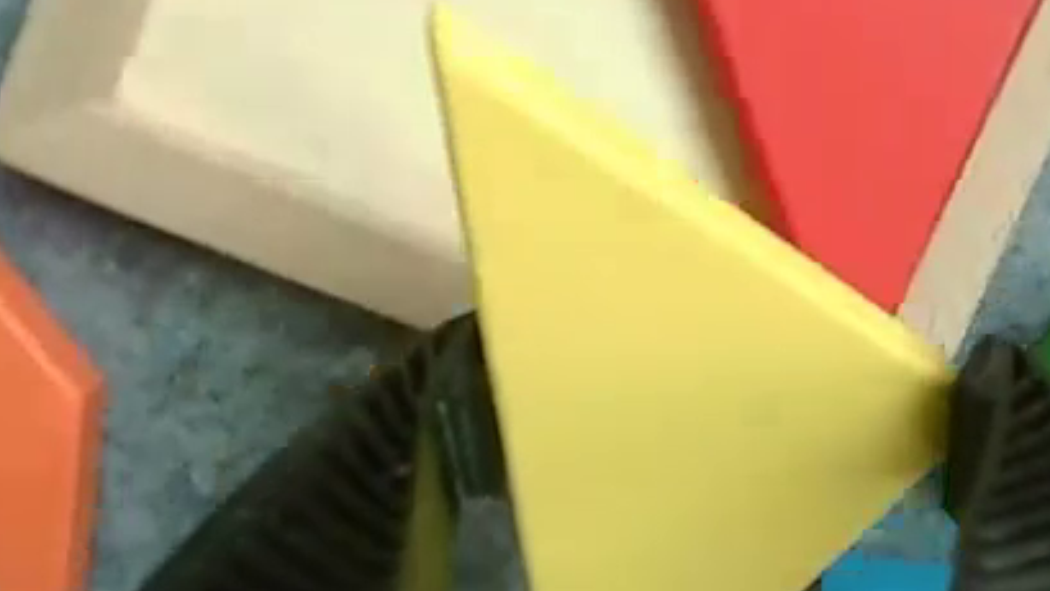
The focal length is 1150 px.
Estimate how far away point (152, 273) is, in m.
0.150
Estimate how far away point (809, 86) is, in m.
0.142
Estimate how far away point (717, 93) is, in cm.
14.8
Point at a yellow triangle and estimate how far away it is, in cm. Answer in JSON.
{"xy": [714, 414], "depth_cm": 11.0}
